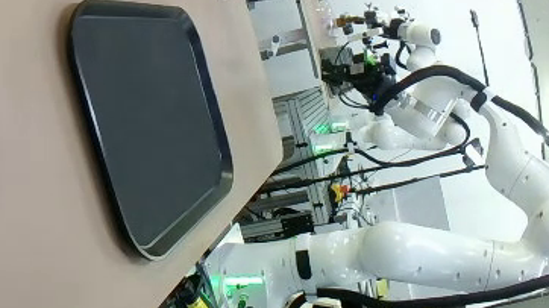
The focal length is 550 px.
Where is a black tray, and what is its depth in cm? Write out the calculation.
Pixel: (135, 55)
Edge pixels: (121, 2), (185, 233)
Size in pixels = sqrt((185 - 121)**2 + (233 - 2)**2) = 240 px
Physical size ~ 26.7 cm
Depth = focal length * physical size / size in pixels = 550 * 26.7 / 240 = 61.2 cm
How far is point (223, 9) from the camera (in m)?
1.009
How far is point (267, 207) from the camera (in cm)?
215.9
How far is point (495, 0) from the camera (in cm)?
286.7
